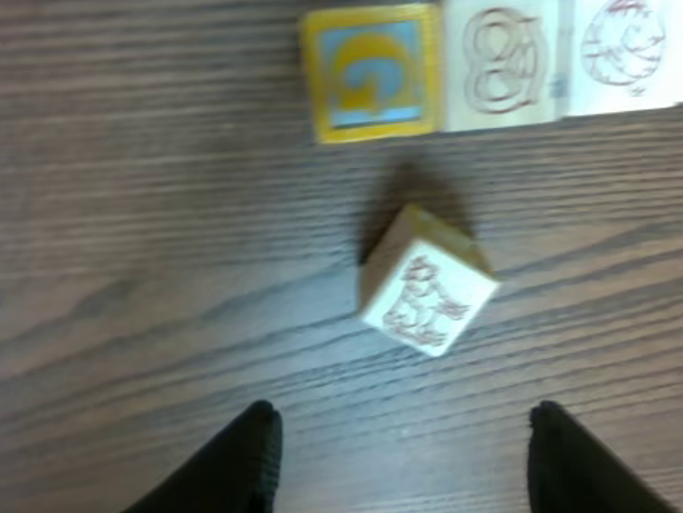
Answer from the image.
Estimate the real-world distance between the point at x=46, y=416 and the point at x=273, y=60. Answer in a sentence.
The actual distance between the point at x=46, y=416 and the point at x=273, y=60 is close to 16 centimetres.
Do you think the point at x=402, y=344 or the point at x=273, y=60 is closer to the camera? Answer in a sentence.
Measured from the camera, the closer of the point at x=402, y=344 and the point at x=273, y=60 is the point at x=273, y=60.
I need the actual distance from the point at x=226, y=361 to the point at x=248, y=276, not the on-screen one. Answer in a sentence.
The 3D distance between the point at x=226, y=361 and the point at x=248, y=276 comes to 4 centimetres.
